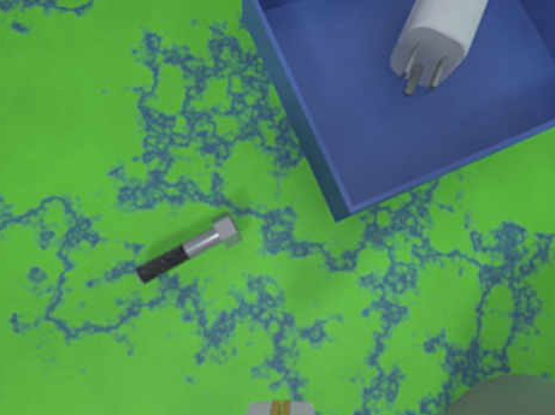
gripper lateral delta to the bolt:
Left: 4 centimetres.
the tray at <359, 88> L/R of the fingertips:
Right.
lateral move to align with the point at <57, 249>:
Left: 9 centimetres.
